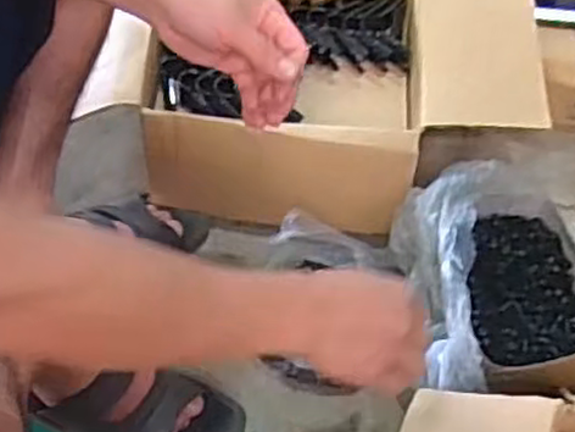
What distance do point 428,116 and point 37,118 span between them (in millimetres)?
414

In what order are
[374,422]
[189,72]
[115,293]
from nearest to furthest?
1. [115,293]
2. [374,422]
3. [189,72]

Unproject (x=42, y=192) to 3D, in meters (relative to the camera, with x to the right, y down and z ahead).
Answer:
(-0.253, -0.024, 0.861)

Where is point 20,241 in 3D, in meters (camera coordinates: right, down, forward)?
(-0.145, 0.013, 0.449)

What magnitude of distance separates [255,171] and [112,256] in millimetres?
511

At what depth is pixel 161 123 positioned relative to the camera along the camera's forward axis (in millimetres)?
963

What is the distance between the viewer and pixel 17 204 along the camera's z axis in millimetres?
842

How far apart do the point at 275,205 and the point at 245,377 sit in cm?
21.6

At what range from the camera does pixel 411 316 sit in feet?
2.241

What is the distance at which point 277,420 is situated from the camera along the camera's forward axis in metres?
0.860

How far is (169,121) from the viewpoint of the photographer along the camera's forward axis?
967mm

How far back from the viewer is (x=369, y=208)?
977 millimetres

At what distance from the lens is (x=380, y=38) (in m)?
1.081

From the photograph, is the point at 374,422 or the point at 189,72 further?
the point at 189,72

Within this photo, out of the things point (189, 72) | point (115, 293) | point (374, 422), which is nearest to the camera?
point (115, 293)

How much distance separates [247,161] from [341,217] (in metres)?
0.125

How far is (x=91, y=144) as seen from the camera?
107.2 centimetres

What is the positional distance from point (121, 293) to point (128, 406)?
34.0 centimetres

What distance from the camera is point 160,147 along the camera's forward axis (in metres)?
0.971

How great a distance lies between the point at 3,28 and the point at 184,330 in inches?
14.45

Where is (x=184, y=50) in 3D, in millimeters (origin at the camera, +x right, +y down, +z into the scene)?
(-93, -144, 769)

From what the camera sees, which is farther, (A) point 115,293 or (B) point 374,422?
(B) point 374,422
